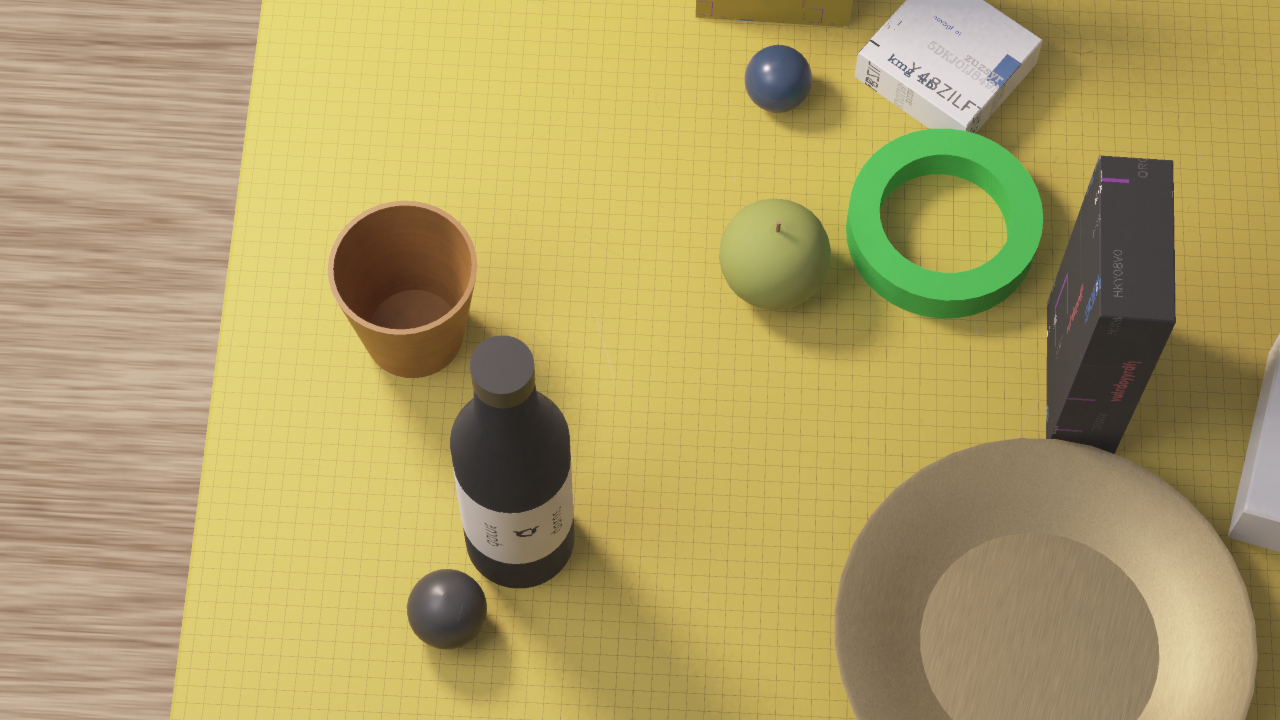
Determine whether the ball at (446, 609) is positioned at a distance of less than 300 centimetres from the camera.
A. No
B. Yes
B
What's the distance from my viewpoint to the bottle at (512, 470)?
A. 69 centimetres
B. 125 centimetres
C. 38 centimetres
B
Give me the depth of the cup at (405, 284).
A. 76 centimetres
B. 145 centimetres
B
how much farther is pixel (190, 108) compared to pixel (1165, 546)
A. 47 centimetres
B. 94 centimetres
B
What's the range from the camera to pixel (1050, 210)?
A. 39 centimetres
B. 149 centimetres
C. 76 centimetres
B
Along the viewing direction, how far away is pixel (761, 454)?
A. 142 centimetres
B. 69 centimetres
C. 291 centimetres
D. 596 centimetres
A
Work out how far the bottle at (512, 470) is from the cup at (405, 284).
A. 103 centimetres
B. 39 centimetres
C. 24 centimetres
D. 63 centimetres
C
